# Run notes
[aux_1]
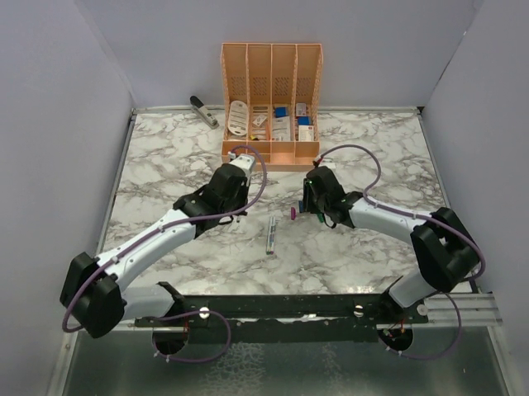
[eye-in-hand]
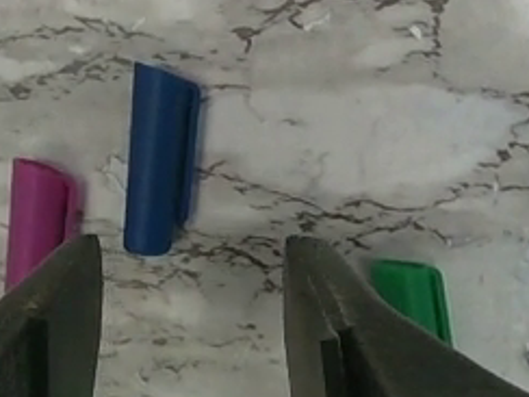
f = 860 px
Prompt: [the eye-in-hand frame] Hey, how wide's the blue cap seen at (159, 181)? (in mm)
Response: approx. 15 mm

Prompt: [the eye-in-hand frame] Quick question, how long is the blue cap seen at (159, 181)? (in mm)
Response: approx. 40 mm

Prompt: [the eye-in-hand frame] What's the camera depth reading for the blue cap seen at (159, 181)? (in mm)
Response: approx. 185 mm

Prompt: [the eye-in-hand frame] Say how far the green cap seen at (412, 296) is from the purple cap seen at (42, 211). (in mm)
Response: approx. 83 mm

